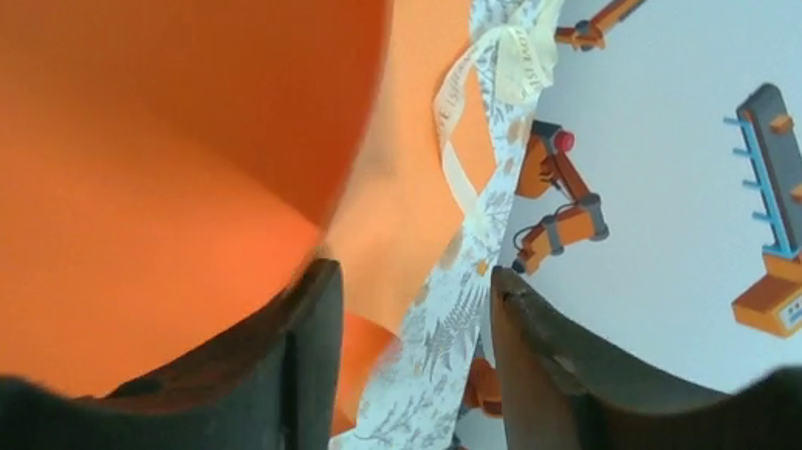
How far is the cream ribbon in front of your fingers, counting only the gripper's forward direction in centimetres? A rough figure will do.
Answer:
38
what sideways move puts the gripper in line with the cream ribbon in centimetres? A rough figure will do.
Answer:
10 to the right
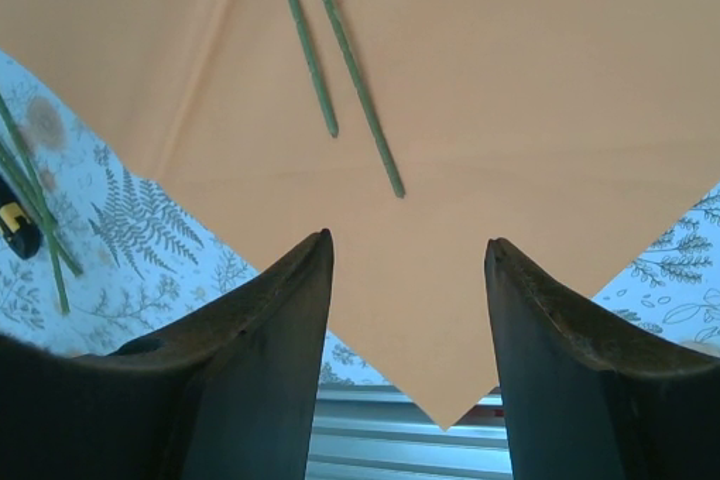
How far is the paper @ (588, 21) in front of your fingers, counting only the gripper's forward direction in centimetres? A rough figure will do.
Answer:
14
what sideways move puts the gripper in line with the paper in centimetres? A rough figure will do.
Answer:
8 to the right
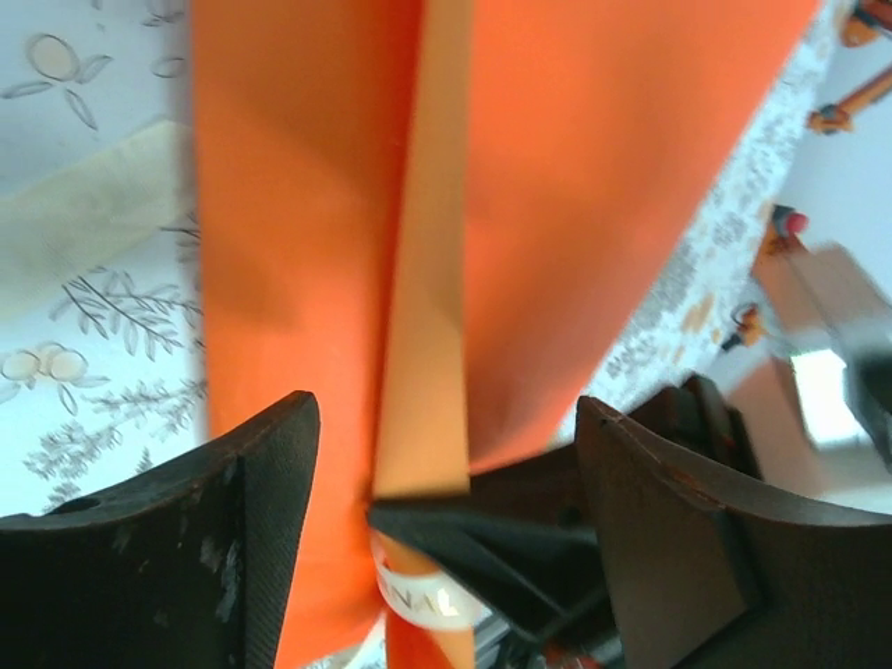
How far is the orange paper @ (611, 108) in front of your fingers, counting only the gripper's forward direction in centimetres? A rough figure will do.
Answer:
13
what sideways move puts the gripper in line with the orange paper @ (611, 108) in centimetres? A rough figure will do.
Answer:
7 to the right
